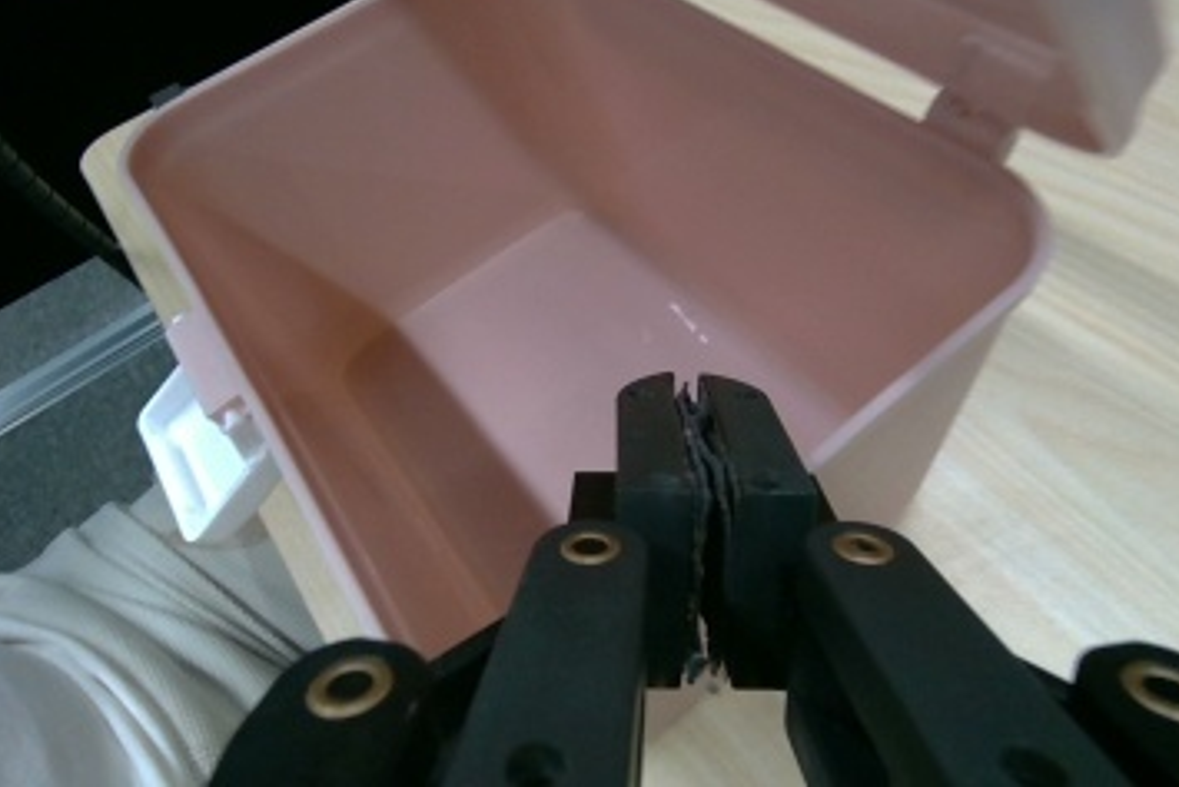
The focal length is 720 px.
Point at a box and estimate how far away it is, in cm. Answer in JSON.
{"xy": [509, 200], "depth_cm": 32.2}
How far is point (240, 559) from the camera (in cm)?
35.6
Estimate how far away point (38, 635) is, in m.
0.313
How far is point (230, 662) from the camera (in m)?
0.323
